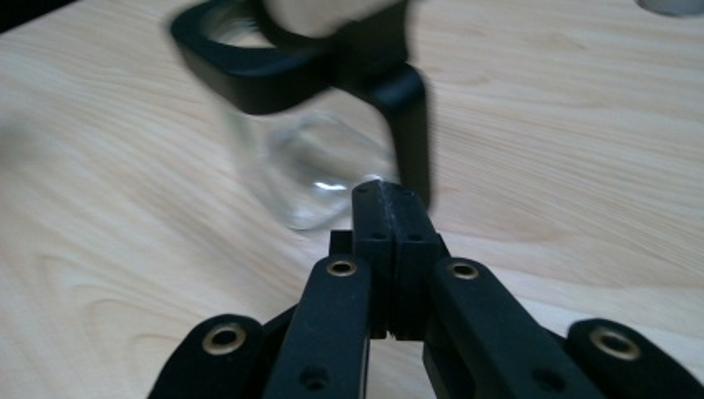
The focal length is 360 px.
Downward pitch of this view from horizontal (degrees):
50
